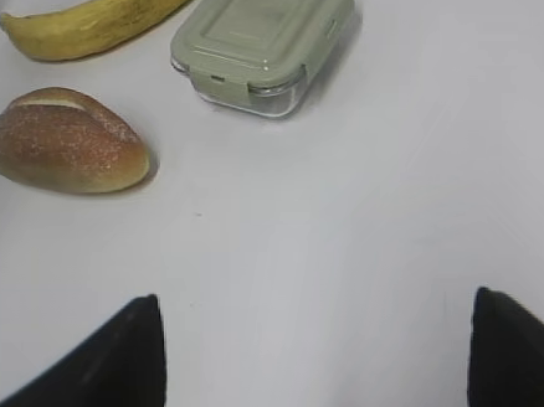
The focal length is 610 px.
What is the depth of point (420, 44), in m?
0.49
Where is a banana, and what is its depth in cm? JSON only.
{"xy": [83, 30], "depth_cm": 49.2}
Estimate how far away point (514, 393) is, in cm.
9.7
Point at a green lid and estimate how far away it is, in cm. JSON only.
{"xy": [273, 15], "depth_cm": 43.6}
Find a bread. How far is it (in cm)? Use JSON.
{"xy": [55, 139], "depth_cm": 38.7}
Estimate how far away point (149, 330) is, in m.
0.11
